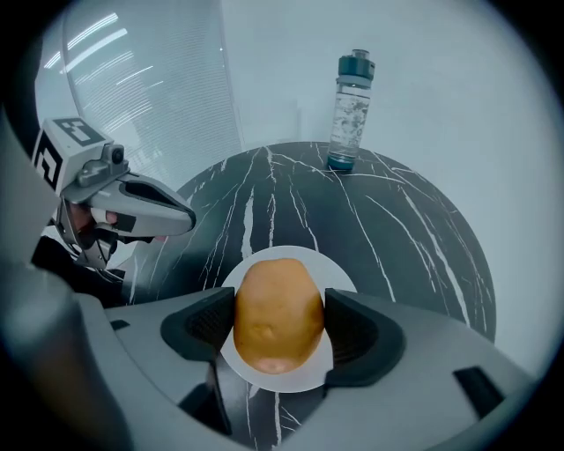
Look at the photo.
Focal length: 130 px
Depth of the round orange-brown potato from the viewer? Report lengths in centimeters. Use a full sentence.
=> The round orange-brown potato has a depth from the camera of 6.4 cm.
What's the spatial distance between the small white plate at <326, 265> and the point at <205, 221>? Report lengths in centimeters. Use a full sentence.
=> In the real scene, the small white plate at <326, 265> and the point at <205, 221> are separated by 20.5 cm, point to point.
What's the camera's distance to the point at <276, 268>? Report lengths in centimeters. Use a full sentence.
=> Looking through the camera, the point at <276, 268> is about 9.3 cm away.
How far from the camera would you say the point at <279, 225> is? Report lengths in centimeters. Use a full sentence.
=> Seen from the camera, the point at <279, 225> lies at a depth of 20.1 cm.
